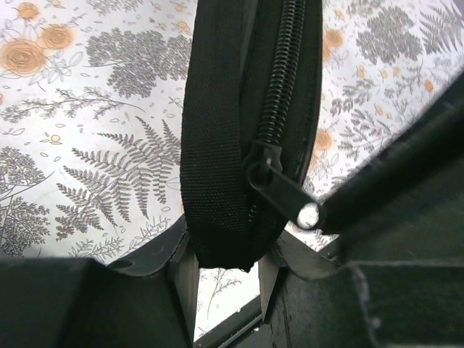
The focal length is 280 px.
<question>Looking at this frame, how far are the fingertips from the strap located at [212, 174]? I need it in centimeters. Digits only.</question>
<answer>7.0</answer>
